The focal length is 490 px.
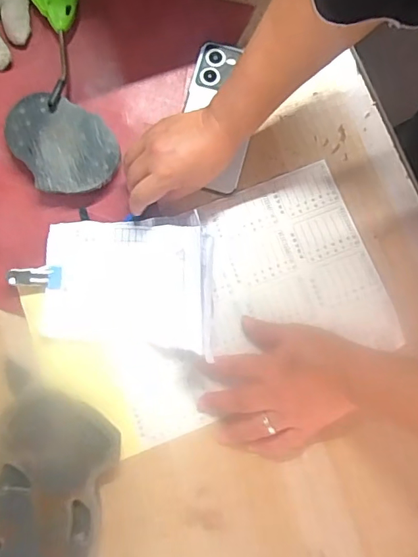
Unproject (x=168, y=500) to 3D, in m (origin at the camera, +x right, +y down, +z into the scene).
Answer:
(-0.040, 0.200, 0.527)

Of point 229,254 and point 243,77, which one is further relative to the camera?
point 229,254

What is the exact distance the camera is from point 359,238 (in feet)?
1.73

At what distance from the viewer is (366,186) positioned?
0.53m

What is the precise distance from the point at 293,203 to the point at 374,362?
0.17m

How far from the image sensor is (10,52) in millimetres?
514

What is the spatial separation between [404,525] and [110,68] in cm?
54.6

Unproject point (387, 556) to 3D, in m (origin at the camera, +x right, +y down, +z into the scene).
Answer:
(0.162, 0.242, 0.534)

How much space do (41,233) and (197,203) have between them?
17.2 centimetres

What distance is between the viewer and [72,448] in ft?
1.66

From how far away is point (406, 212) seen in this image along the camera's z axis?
52.8 centimetres

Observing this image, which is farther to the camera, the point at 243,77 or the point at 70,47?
the point at 70,47

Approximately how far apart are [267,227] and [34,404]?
0.949ft

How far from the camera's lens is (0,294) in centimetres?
52.1

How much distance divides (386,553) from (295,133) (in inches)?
16.06

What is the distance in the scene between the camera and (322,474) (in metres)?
0.53

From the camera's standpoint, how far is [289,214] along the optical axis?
526 millimetres

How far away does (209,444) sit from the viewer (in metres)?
0.53

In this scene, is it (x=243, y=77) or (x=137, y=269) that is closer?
(x=243, y=77)

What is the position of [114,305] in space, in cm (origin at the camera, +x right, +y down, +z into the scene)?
(-9.8, 2.2, 52.0)

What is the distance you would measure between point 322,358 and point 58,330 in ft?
0.83
